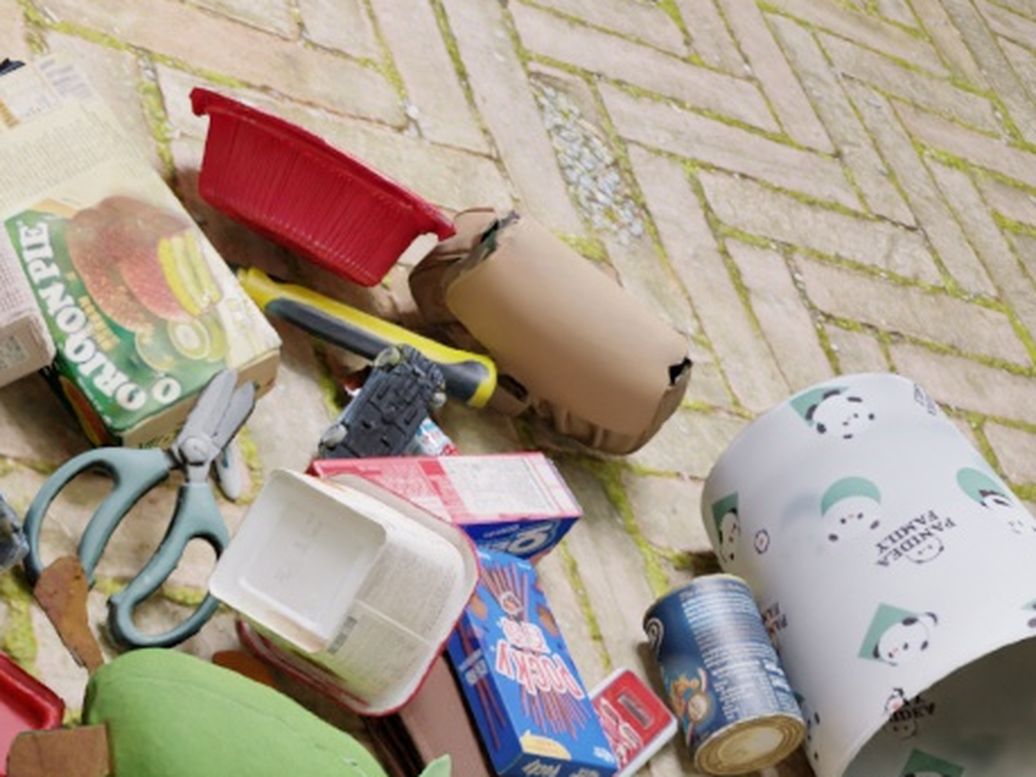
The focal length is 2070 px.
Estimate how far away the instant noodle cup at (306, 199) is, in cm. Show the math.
Edges: (190, 93), (453, 235)
Physical span ≈ 19.6 cm
Apparent span = √((453 − 190)² + (235 − 93)²) = 299 px
Depth = focal length × physical span / apparent span = 2070 × 19.6 / 299 = 135.7 cm
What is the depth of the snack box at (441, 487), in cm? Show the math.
Edges: (312, 473), (555, 466)
Physical span ≈ 15.0 cm
Apparent span = √((555 − 312)² + (473 − 466)²) = 243 px
Depth = focal length × physical span / apparent span = 2070 × 15.0 / 243 = 127.8 cm
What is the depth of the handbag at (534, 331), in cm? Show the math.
Edges: (436, 242), (667, 423)
Physical span ≈ 20.0 cm
Apparent span = √((667 − 436)² + (423 − 242)²) = 293 px
Depth = focal length × physical span / apparent span = 2070 × 20.0 / 293 = 141.3 cm
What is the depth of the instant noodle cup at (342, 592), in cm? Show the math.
Edges: (242, 517), (448, 637)
Physical span ≈ 12.7 cm
Apparent span = √((448 − 242)² + (637 − 517)²) = 238 px
Depth = focal length × physical span / apparent span = 2070 × 12.7 / 238 = 110.5 cm
